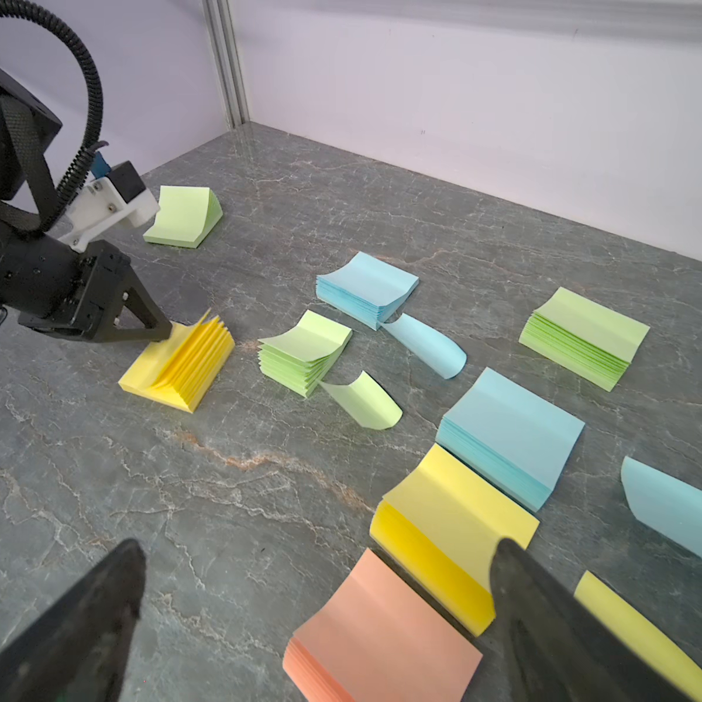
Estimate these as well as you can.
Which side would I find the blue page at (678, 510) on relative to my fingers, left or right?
Right

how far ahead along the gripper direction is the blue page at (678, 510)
0.120 meters

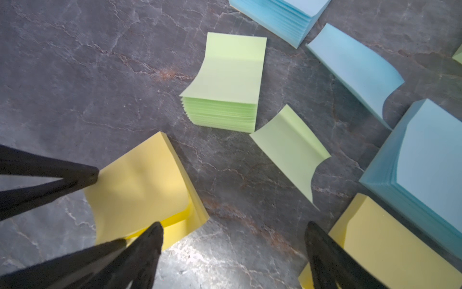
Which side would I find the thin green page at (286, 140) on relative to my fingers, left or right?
Right

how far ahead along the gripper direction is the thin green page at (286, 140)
0.057 meters

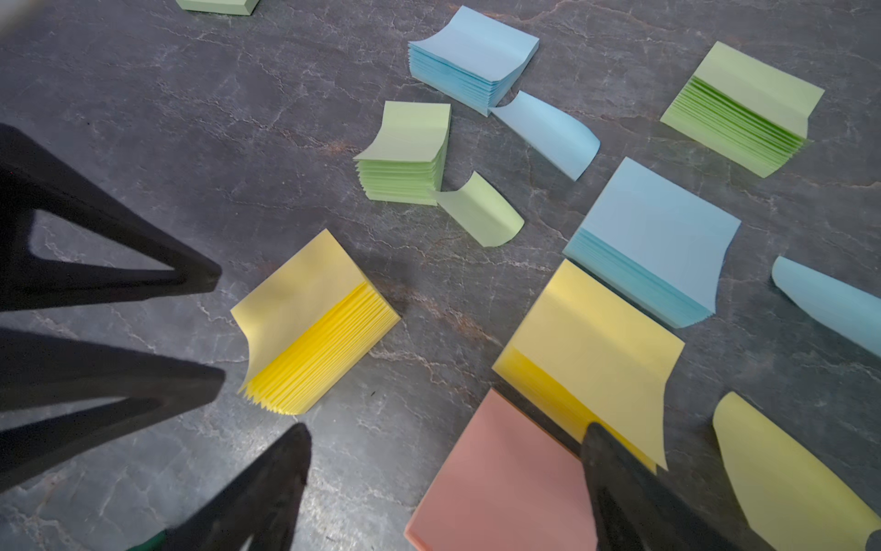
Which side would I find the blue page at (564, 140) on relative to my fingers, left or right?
Right

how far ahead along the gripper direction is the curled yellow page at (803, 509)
0.024 meters

